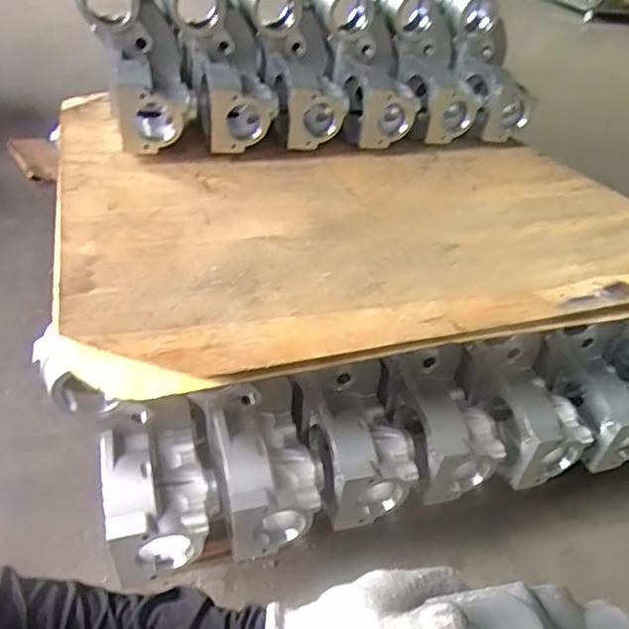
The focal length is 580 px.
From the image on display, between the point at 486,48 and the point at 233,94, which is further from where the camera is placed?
the point at 486,48

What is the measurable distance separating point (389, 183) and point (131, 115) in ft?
1.781

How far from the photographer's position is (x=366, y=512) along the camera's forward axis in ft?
2.898

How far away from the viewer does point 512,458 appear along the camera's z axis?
0.990 metres

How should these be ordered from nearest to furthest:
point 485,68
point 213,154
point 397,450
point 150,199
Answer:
point 397,450, point 150,199, point 213,154, point 485,68

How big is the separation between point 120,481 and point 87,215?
444mm

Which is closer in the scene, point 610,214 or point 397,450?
point 397,450

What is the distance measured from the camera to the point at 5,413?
4.029ft

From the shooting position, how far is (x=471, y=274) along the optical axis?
0.890 meters

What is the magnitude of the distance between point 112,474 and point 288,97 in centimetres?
72.3

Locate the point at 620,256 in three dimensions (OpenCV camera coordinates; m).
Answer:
(0.506, -0.096, 0.954)

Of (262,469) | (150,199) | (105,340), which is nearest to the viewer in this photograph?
(105,340)

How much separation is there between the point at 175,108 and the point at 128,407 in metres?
0.583

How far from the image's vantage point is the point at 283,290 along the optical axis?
0.839 meters

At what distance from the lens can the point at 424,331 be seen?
2.517 ft

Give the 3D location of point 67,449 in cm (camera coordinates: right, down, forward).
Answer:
(-50.8, 27.9, 119.0)

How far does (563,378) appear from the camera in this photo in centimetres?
105.8

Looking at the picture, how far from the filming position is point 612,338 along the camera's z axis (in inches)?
42.95

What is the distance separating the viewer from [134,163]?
109.9 cm

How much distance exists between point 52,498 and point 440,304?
85.4 cm

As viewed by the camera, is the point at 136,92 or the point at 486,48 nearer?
the point at 136,92

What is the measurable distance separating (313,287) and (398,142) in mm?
548

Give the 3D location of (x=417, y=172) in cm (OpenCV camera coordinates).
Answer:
(21.2, -29.5, 119.4)
